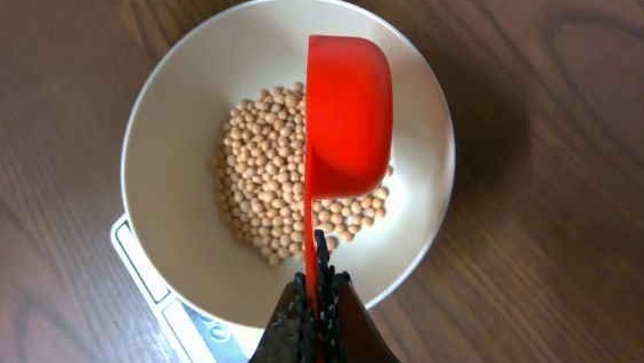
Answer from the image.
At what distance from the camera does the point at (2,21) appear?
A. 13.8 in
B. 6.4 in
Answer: A
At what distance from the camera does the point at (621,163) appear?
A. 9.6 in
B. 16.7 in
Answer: A
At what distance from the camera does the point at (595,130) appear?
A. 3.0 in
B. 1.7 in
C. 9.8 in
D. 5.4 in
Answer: C
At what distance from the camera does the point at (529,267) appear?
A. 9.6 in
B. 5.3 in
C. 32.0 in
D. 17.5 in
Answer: A
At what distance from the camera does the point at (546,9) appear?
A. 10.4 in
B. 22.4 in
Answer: A
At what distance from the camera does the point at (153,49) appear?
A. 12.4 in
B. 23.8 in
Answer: A
